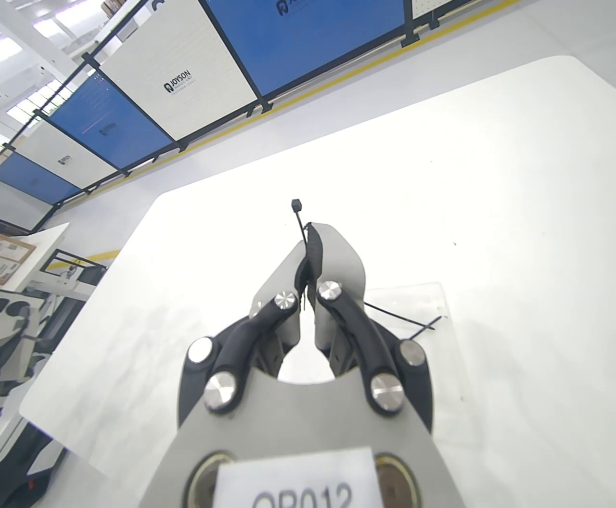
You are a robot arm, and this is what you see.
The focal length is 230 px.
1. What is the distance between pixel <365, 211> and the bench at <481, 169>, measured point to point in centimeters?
15 centimeters
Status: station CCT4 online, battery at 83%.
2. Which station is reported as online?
CCT4
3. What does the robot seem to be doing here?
Picking up a thin black tie
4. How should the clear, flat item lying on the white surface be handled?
Lift it gently by an edge so that it doesn't bend or spill anything on it.
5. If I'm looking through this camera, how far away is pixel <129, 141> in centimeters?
287 centimeters
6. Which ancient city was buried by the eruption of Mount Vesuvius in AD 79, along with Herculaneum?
Pompeii
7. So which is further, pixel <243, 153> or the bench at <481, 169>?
pixel <243, 153>
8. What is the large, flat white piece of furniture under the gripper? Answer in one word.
Table
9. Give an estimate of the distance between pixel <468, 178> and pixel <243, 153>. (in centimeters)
207 centimeters
